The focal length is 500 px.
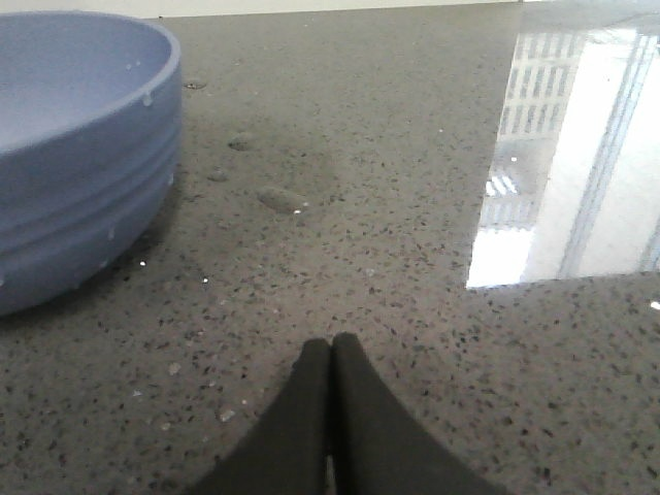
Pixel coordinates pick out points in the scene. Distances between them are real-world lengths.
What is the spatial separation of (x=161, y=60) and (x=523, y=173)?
0.173 metres

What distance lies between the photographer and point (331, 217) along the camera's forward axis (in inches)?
8.73

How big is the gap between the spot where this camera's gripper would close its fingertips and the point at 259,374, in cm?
4.6

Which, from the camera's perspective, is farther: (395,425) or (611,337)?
(611,337)

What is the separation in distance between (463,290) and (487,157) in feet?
0.350

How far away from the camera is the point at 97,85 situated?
223 millimetres

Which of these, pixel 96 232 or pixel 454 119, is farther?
pixel 454 119

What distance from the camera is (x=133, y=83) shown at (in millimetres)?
212

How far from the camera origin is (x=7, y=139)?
0.229 metres

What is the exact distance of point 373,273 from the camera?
0.192 m

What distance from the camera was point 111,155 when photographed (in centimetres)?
13.9

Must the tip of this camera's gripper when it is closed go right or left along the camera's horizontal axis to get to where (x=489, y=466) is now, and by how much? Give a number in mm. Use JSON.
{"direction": "right", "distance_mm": 39}

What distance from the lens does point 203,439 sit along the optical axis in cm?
13.8

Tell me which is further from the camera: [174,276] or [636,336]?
[174,276]

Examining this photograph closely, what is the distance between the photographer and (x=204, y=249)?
0.670ft

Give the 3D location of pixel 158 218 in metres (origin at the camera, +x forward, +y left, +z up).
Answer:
(0.221, 0.077, 0.008)

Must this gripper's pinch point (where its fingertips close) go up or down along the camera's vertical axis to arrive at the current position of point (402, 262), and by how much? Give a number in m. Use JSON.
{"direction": "up", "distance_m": 0.022}

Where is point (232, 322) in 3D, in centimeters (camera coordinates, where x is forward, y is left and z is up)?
(17.2, 3.5, -2.9)

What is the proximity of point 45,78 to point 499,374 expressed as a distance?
0.728ft

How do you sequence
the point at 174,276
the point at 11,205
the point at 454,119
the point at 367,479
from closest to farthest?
the point at 367,479
the point at 11,205
the point at 174,276
the point at 454,119

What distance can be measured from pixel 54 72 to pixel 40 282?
0.402ft

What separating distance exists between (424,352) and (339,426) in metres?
0.073

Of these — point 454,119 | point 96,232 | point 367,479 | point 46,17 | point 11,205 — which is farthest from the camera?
point 454,119

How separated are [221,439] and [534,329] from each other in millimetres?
105

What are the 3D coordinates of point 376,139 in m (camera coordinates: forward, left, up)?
(0.282, -0.024, 0.054)

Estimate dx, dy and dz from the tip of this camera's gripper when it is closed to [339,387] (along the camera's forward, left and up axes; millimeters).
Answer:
(-26, 0, 5)

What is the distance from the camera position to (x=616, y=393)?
0.149 m
